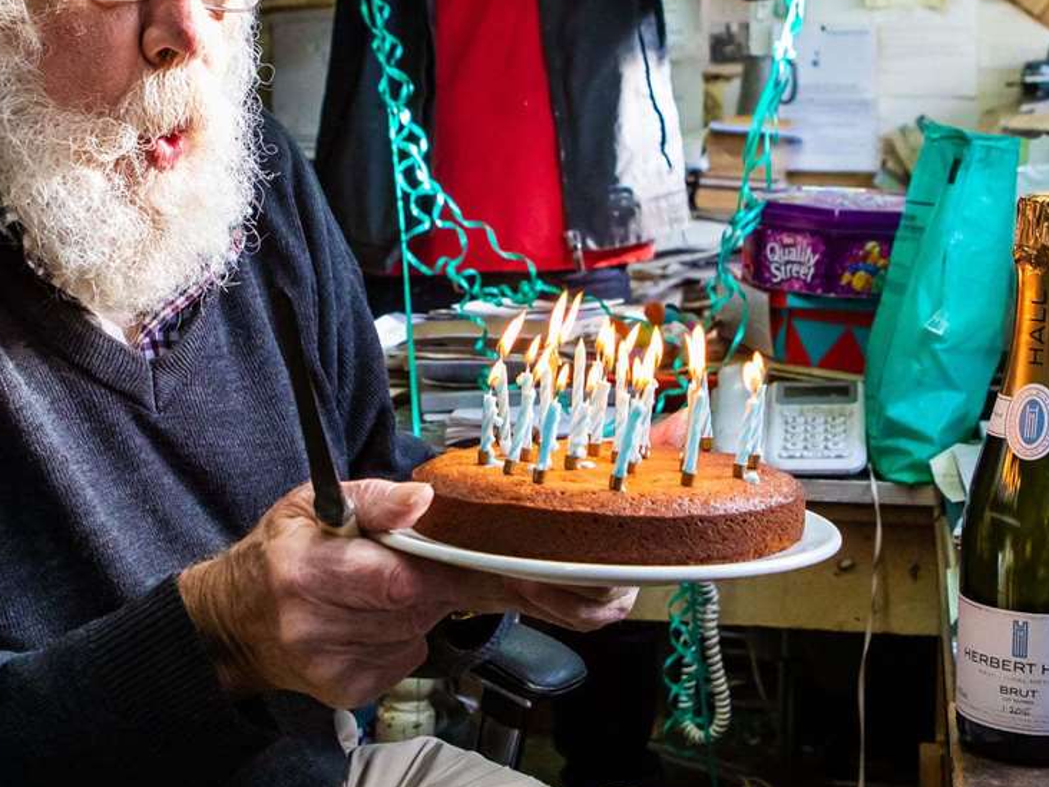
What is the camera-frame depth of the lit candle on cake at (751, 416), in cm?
102.6
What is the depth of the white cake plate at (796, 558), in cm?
85.8
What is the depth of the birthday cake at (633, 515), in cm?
91.8
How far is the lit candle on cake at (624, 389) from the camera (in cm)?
110.3
